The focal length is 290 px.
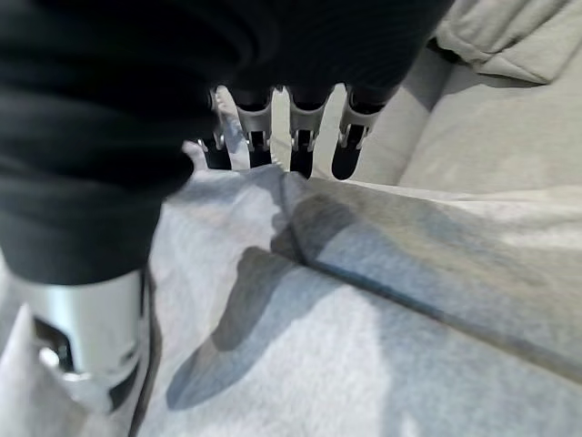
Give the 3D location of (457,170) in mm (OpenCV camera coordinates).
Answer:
(214, -73, 343)

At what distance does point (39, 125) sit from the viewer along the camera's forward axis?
1.69 inches

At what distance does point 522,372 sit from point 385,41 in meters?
0.087

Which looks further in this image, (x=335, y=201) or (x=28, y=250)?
(x=335, y=201)

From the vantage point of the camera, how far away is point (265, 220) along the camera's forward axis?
130mm

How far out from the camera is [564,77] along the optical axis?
0.888 feet

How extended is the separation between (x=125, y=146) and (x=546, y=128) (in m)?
0.361

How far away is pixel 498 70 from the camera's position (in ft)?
1.051

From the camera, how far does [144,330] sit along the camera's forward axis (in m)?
0.112

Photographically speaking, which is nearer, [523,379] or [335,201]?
[523,379]

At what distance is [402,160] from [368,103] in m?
0.374

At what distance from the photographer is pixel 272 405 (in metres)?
0.097

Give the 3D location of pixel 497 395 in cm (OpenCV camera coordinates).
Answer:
(5.5, 4.1, 7.2)

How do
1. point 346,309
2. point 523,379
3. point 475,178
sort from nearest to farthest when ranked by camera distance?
point 523,379 → point 346,309 → point 475,178

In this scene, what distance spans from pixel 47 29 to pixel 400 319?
0.100 meters

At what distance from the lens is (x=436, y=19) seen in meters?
0.062

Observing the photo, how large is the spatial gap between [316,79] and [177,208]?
99 millimetres

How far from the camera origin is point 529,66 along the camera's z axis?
0.937ft

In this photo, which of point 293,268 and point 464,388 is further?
point 293,268

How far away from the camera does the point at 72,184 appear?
1.87 inches

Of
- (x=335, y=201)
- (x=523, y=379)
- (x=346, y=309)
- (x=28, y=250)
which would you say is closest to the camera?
(x=28, y=250)

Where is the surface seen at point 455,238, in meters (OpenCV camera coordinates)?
(0.070, 0.002, 0.113)

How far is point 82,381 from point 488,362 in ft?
0.334
